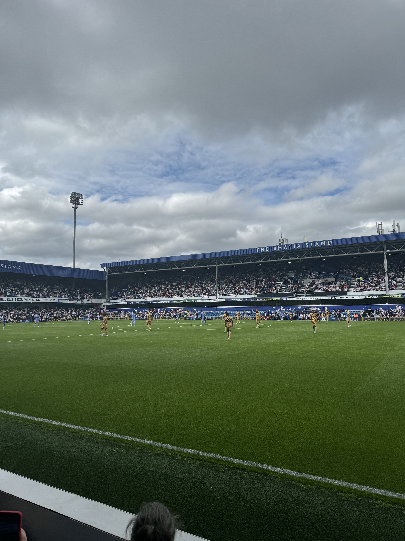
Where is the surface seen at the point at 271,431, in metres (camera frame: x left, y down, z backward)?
(-1.12, 2.60, -5.55)

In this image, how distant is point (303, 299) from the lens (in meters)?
56.5

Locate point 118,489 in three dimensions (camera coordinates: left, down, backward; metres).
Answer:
(0.94, 2.44, -3.83)

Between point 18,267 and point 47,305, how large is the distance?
11209mm

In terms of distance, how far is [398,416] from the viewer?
621cm

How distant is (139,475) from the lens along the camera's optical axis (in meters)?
4.21

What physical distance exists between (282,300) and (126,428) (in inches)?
2171

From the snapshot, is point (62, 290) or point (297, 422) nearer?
point (297, 422)

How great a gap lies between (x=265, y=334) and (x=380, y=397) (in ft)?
53.6

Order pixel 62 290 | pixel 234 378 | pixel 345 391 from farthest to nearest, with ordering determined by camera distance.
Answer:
pixel 62 290 > pixel 234 378 > pixel 345 391

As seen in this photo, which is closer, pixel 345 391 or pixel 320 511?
pixel 320 511

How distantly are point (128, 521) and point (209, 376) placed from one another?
25.2ft

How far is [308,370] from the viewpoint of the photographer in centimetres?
1045

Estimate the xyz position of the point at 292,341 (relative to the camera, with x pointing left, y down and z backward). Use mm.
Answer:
(-4872, 3859, -18594)

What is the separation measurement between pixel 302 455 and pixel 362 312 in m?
49.5

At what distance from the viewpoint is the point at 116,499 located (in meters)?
3.61

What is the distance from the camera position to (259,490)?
384cm

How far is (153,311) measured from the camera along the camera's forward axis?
65062 mm

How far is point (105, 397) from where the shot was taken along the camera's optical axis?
7.73 m

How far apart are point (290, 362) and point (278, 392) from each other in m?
4.33

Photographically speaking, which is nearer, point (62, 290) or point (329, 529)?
point (329, 529)

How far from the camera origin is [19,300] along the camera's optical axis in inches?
2507

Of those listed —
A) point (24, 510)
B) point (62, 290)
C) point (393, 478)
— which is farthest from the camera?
point (62, 290)
